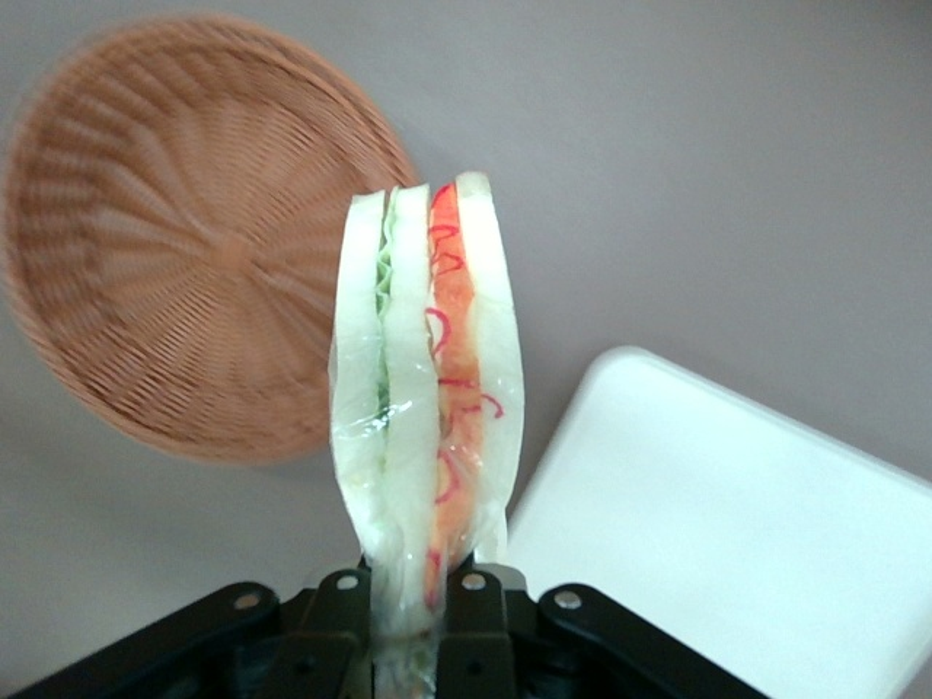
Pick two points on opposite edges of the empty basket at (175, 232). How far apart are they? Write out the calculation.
Physical size ~ 28.7 cm
Opposite edges: (121, 429), (260, 29)
Size in pixels = sqrt((260 - 121)**2 + (429 - 29)**2) = 423 px
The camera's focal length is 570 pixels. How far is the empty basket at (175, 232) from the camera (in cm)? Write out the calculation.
Depth = focal length * physical size / size in pixels = 570 * 28.7 / 423 = 38.7 cm
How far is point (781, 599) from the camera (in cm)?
48.5
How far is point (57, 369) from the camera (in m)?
0.399
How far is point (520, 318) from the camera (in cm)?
43.9
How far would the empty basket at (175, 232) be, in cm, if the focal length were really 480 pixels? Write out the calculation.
Depth = focal length * physical size / size in pixels = 480 * 28.7 / 423 = 32.6 cm
